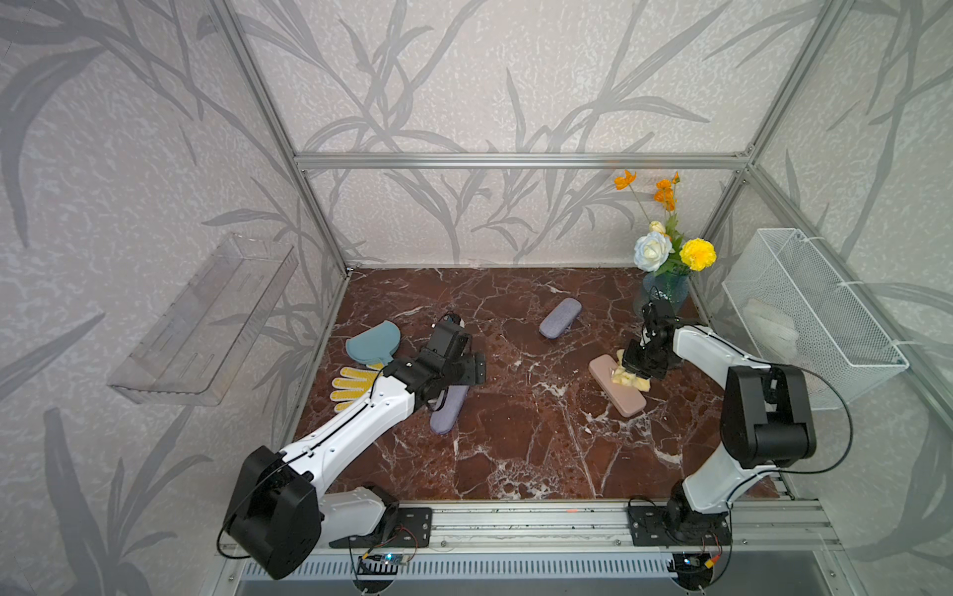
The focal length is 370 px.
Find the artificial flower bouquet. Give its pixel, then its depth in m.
(689, 256), 0.841 m
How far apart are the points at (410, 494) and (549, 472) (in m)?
0.310
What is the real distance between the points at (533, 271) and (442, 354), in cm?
66.6
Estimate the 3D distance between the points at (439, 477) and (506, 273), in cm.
64.8
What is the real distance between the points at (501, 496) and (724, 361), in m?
0.533
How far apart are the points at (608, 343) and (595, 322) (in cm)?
7.9
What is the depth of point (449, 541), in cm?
73.9
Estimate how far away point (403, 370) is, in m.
0.585
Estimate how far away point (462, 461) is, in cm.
84.4
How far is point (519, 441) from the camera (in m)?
0.872
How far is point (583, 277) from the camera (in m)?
1.216
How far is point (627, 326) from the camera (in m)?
1.084
